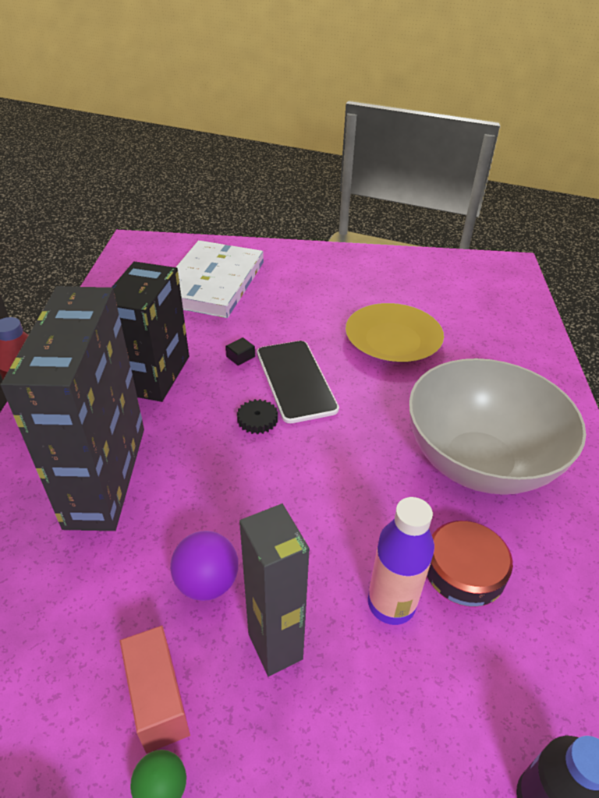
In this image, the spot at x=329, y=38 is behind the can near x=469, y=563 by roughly 2.620 metres.
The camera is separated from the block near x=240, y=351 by 0.864 metres.
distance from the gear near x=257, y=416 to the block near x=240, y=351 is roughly 0.127 metres
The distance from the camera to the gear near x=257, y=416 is 0.782 metres.
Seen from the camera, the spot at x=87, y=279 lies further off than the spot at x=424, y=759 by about 0.533 metres.
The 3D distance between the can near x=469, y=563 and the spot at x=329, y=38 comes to 3.352 metres.
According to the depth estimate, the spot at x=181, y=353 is 0.853 metres from the camera.
